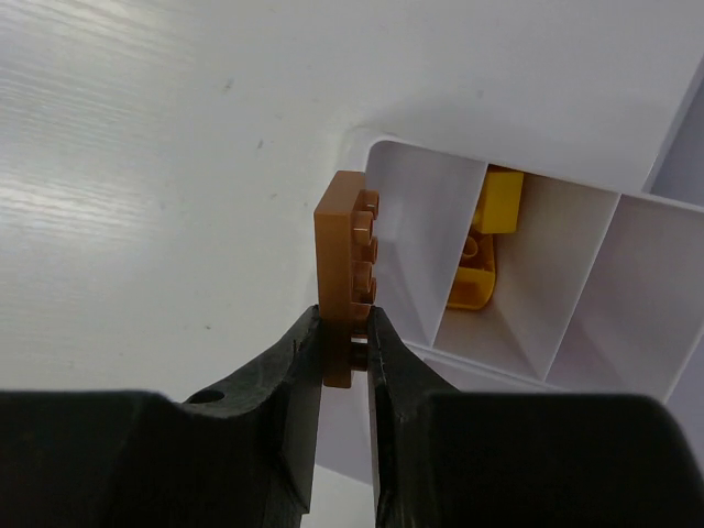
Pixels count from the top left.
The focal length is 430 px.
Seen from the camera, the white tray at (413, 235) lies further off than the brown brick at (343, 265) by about 13.3 centimetres.
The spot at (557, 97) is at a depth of 27.2 centimetres.
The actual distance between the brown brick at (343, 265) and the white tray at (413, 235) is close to 13.8 centimetres.
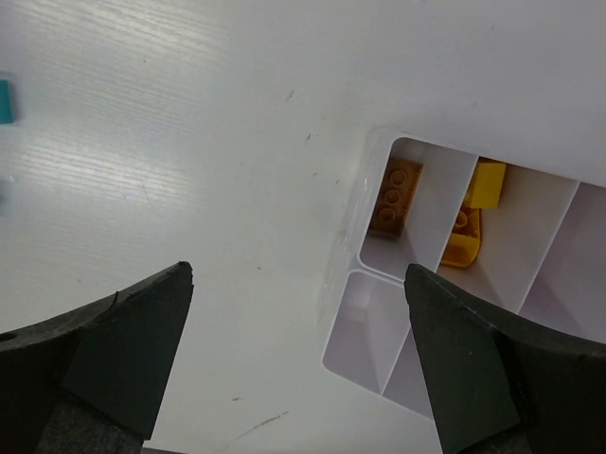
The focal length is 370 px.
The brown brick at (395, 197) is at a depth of 31.2 centimetres.
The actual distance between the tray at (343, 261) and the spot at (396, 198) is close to 7.2 centimetres.
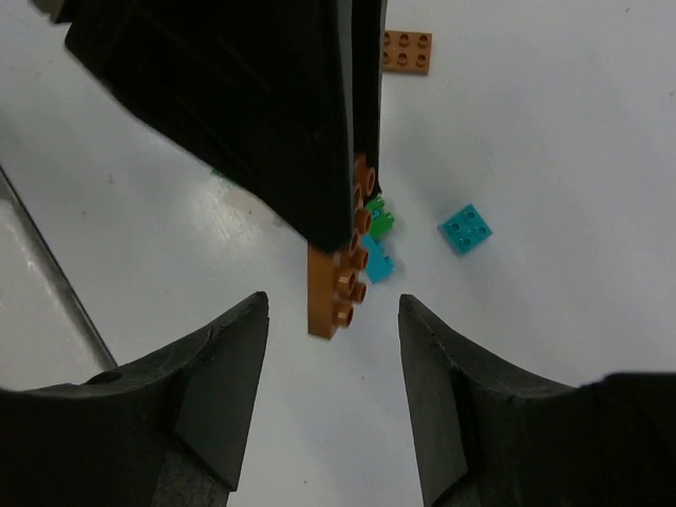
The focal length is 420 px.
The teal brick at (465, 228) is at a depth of 34.7 centimetres.
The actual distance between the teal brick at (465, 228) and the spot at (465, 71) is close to 13.7 centimetres.
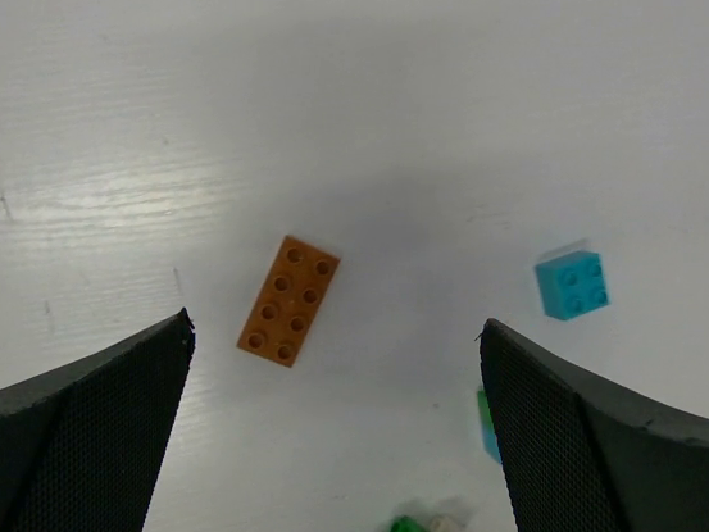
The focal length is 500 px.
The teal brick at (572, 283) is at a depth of 28.1 centimetres.
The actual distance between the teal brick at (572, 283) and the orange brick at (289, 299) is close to 15.8 centimetres.
